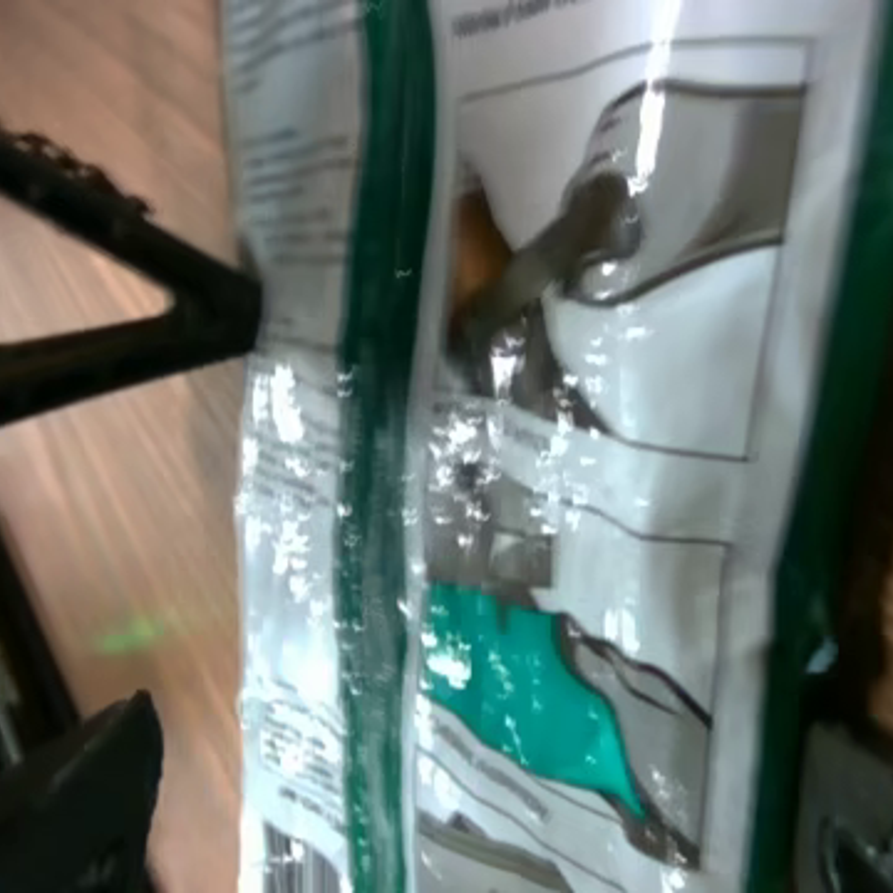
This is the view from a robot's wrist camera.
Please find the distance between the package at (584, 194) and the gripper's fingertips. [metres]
0.066 m
